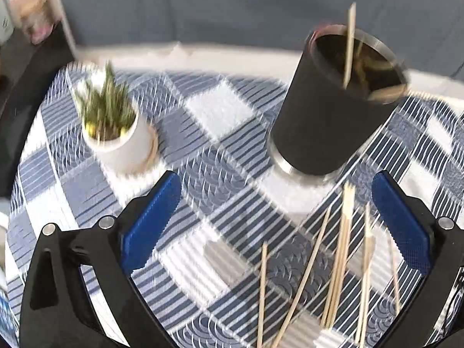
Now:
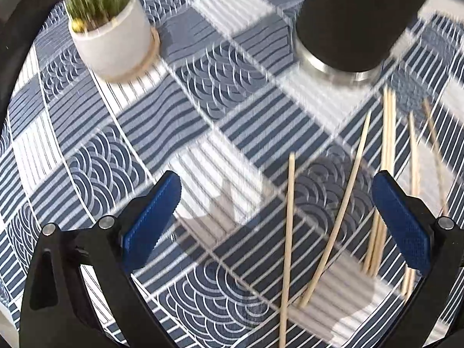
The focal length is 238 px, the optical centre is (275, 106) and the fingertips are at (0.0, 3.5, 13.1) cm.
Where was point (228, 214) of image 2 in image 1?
[216, 284]
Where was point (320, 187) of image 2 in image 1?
[286, 266]
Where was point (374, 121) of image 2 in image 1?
[333, 214]
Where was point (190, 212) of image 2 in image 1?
[188, 282]
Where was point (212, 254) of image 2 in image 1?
[205, 311]
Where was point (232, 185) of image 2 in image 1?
[219, 264]
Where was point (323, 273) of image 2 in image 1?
[289, 326]
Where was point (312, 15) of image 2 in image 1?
[285, 134]
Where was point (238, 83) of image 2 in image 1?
[223, 184]
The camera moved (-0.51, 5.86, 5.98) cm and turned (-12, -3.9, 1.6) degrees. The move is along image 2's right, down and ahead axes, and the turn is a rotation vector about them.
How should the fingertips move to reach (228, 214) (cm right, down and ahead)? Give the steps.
In image 1: (216, 284)
Lens distortion: too large to triangulate
Depth by eye: about 17.0 cm
Right of the camera: about -3.7 cm
Down from the camera: about 8.4 cm
From the fingertips = (right, down, depth) - fingertips = (-3.7, 8.4, 17.0) - (0.0, 3.5, 13.1) = (-3.7, 4.9, 3.9) cm
If I closed now, would that point be between the fingertips? no
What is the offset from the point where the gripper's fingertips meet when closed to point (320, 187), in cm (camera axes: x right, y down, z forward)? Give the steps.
In image 1: (286, 266)
Lens distortion: large, but it mostly cancels out here
Without the rotation = (286, 266) rotated by (12, 3.9, -1.6) degrees = (304, 202)
Disparity in x = 304 - 320 = -16 px
Pixels from centre = 304 - 275 = 29 px
Depth = (focal length * move right - pixels from centre * move ahead) / disparity = (238 * (-0.51) - 29 * 5.98) / (-16) = (-121.38 - 173.42) / (-16) = -294.8 / (-16) = 18.4 cm
Right of the camera: about 3.7 cm
Down from the camera: about 6.6 cm
From the fingertips = (right, down, depth) - fingertips = (3.7, 6.6, 18.4) - (0.0, 3.5, 13.1) = (3.7, 3.1, 5.3) cm
If I closed now, would that point be between the fingertips? no
